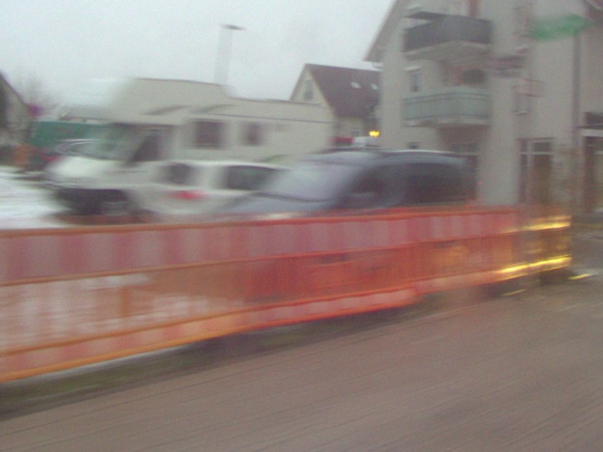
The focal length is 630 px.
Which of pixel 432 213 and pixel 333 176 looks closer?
pixel 432 213

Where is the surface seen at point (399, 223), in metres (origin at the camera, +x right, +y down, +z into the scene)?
(0.98, -0.03, 6.38)

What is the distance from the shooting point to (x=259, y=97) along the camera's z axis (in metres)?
13.8

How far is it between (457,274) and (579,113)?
51.8ft

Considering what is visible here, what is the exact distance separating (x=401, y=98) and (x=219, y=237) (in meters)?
25.0

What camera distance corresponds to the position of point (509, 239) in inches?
329

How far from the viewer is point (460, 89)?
76.2ft

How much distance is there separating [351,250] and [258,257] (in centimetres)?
105

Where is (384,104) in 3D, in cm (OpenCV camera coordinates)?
(396, -558, 2983)

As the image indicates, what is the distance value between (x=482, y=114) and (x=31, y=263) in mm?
22114

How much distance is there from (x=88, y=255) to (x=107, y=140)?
9.97m

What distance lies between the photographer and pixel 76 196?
38.8 ft

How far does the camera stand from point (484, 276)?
8017 mm

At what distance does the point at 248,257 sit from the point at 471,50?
21568 millimetres

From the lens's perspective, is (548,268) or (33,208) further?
(33,208)

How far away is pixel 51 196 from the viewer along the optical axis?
12526mm

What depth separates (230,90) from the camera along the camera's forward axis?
13.4 meters

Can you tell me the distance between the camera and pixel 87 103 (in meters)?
12.3

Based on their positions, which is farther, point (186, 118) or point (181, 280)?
point (186, 118)

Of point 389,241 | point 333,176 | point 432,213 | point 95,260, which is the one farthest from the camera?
point 333,176

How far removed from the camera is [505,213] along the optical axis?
8.40 m

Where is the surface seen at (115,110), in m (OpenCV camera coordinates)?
(-3.53, -2.11, 11.71)

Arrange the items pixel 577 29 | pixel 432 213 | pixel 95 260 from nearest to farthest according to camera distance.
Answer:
pixel 95 260 → pixel 432 213 → pixel 577 29
